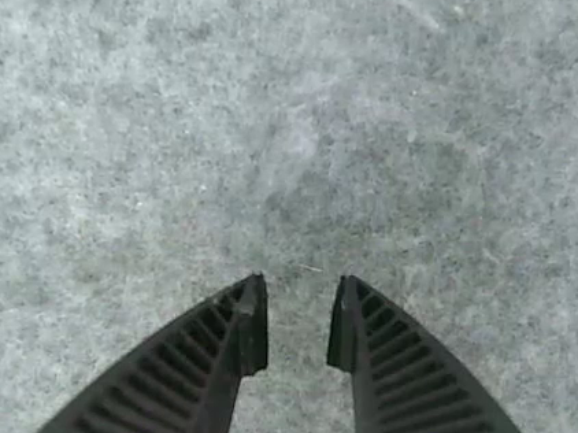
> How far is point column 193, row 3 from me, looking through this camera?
147 mm from the camera.
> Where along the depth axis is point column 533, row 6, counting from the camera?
I'd estimate 153 mm.
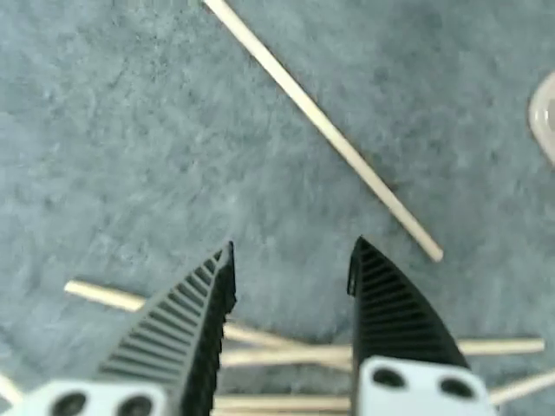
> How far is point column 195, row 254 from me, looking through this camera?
172 mm from the camera.
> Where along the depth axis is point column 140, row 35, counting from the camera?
I'd estimate 147 mm.
